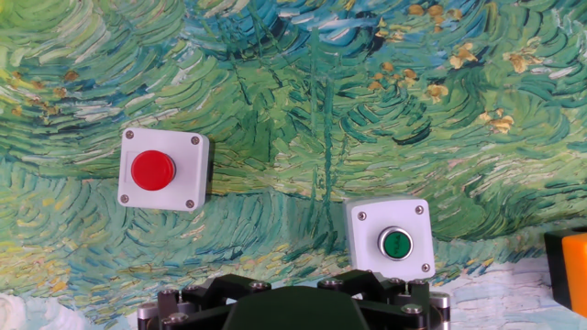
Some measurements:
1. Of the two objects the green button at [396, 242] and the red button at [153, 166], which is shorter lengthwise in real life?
The green button.
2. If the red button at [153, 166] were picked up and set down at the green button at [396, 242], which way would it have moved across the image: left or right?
Right.
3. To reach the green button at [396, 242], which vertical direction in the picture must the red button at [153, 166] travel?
Down.
